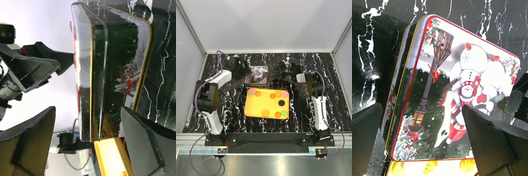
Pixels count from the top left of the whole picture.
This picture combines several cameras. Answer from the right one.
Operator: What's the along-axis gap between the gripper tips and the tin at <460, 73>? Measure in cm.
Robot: 4.2
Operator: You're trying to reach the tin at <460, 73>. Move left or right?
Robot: right
